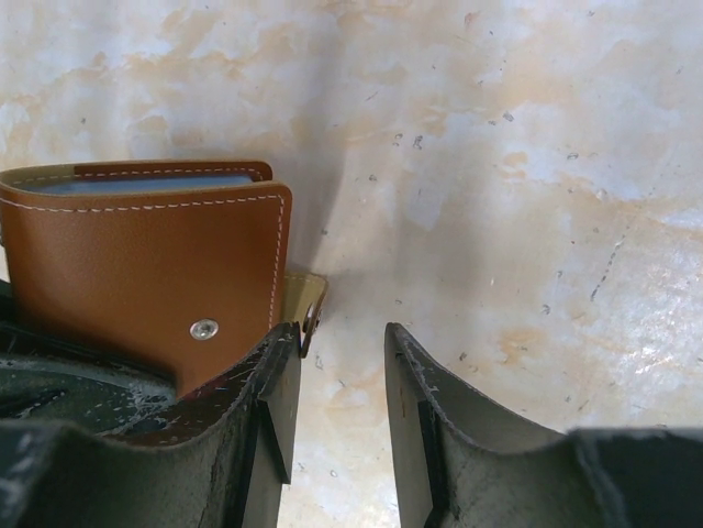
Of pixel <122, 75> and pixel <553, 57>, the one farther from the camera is pixel <122, 75>.
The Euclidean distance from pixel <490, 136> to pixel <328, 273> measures 7.2 centimeters.
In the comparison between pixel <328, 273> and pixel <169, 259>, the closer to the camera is pixel <169, 259>.
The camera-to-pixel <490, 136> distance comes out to 14.7 centimeters.
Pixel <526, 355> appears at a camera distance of 15.5 centimeters.
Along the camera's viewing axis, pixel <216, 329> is 15.4 centimeters out.
